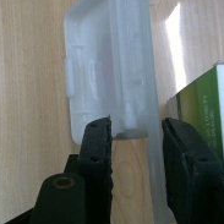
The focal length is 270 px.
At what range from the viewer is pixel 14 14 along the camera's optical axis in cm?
19.6

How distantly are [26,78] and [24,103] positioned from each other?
0.058 ft

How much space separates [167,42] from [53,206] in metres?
0.156

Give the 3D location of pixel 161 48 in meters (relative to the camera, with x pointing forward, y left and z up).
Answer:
(0.189, -0.035, 0.045)

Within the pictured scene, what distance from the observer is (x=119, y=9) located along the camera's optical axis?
3.33 inches

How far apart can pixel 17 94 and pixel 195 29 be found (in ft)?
0.439

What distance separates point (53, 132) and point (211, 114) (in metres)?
0.127

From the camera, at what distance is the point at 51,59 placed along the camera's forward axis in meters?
0.192

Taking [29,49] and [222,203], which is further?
[29,49]

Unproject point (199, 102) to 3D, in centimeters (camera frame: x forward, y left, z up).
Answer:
(9.4, -3.1, 0.3)

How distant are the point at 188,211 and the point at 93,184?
0.028 meters

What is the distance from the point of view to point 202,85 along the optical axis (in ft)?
0.291

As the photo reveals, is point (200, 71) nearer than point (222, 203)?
No

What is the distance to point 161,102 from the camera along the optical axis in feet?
0.610

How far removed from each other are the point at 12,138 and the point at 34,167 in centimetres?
2.5

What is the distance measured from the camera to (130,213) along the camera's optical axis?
17.9 cm

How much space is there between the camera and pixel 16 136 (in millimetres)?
188

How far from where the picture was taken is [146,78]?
0.085 m

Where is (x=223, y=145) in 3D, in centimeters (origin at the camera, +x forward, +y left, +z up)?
(9.2, -3.9, -1.2)

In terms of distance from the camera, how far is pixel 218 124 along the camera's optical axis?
3.69 inches
